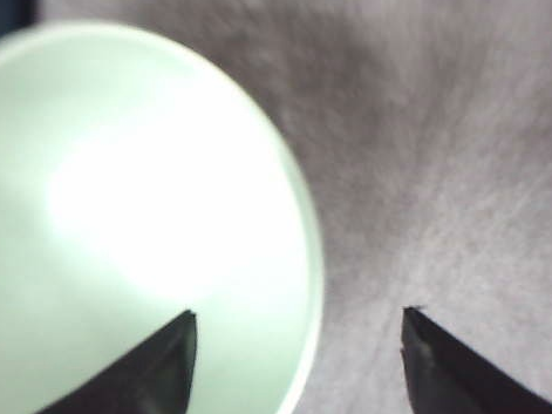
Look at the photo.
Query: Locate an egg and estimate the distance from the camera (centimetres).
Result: egg not visible
Query: bowl visible? Yes or no?
Result: yes
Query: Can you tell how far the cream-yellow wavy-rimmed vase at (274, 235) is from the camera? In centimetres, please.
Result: not visible
Query: Looking at this photo, what's the depth of the spot at (331, 336)? In centimetres, please.
Result: 18.8 centimetres
Query: Estimate, in the real 3D scene, the distance from the spot at (485, 225) to the spot at (300, 291). In centimetres, please.
Result: 6.3 centimetres
